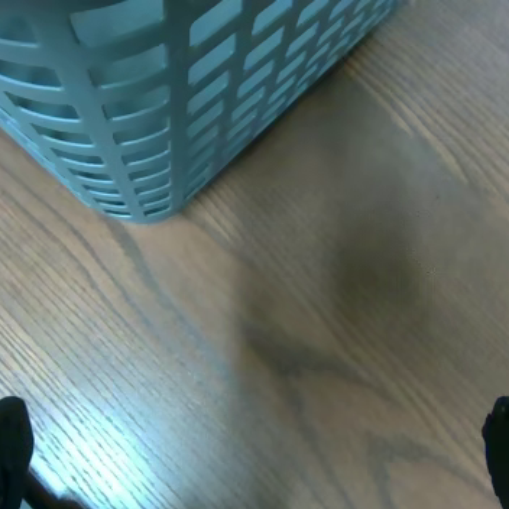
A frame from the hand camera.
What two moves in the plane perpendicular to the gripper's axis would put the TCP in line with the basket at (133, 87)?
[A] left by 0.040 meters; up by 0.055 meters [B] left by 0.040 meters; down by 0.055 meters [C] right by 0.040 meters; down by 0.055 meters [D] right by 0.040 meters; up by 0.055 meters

[A]

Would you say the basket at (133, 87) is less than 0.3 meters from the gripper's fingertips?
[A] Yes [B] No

[A]

